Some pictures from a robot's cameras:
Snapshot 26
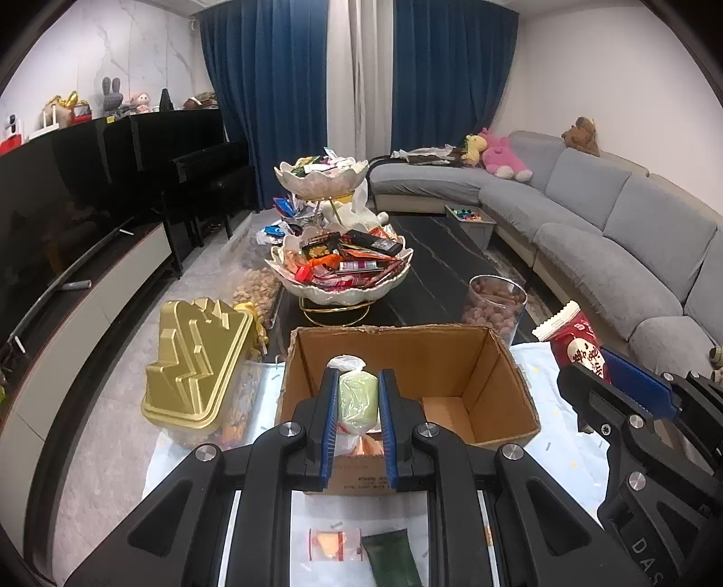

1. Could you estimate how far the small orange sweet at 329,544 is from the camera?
22.4 centimeters
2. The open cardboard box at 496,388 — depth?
28.3 centimeters
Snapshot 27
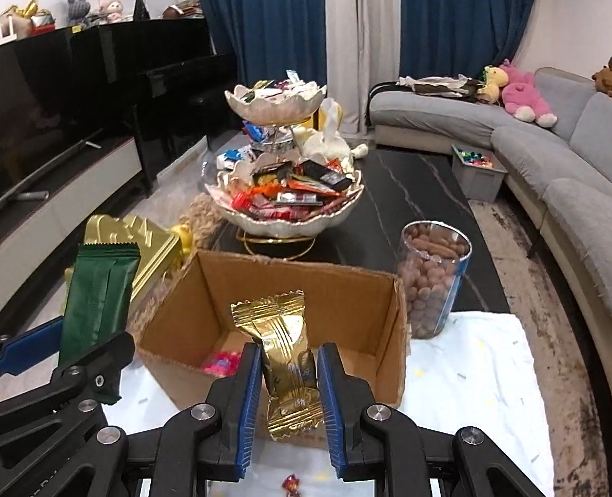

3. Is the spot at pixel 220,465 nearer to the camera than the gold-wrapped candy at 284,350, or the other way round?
The spot at pixel 220,465
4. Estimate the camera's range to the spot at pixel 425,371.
37.9 centimeters
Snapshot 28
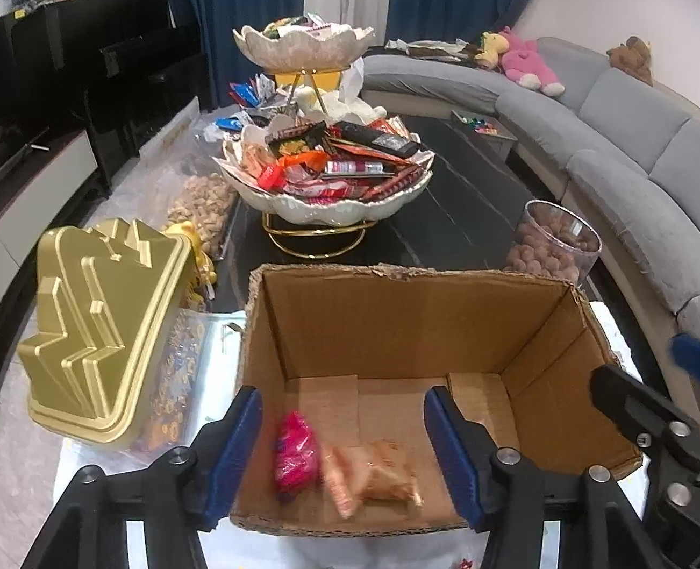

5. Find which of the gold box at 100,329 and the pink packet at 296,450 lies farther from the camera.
The pink packet
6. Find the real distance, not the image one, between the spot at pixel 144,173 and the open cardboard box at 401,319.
31.8 centimeters
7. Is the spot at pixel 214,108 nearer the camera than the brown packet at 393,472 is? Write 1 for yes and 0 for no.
0
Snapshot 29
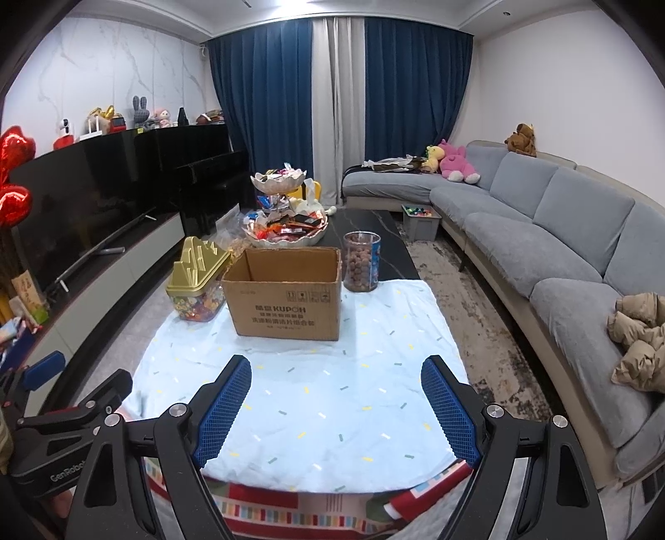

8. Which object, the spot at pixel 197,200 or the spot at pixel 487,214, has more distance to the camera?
The spot at pixel 197,200
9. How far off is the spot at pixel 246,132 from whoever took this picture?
239.3 centimeters
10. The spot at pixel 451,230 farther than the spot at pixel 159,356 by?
115.2 centimeters
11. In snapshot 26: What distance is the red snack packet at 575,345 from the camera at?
9.6 centimeters
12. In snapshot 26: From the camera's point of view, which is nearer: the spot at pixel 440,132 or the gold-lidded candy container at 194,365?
The gold-lidded candy container at 194,365
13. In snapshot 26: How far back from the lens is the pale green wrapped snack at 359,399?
11.1 centimeters
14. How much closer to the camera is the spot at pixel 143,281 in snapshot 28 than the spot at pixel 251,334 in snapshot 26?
16.3 centimeters
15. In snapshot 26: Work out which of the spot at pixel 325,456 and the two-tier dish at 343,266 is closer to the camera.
The spot at pixel 325,456
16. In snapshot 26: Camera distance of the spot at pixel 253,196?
238.0 centimeters
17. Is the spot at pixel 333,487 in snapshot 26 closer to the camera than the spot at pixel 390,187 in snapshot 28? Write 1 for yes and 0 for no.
1
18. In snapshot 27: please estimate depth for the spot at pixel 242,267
34.9 centimeters
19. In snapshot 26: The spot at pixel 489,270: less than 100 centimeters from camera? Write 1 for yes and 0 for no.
1
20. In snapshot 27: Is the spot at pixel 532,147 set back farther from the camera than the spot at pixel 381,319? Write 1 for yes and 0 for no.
1
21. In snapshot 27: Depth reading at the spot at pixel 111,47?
125.7 centimeters
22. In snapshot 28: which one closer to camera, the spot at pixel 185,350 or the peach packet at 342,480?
The peach packet at 342,480
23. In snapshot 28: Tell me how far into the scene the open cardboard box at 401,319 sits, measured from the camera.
23.6 centimeters
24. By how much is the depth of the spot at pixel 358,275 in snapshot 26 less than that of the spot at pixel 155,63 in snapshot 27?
120.5 centimeters
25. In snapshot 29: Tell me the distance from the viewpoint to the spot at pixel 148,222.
149.5 centimeters
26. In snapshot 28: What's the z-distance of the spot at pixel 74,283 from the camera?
16.8 centimeters
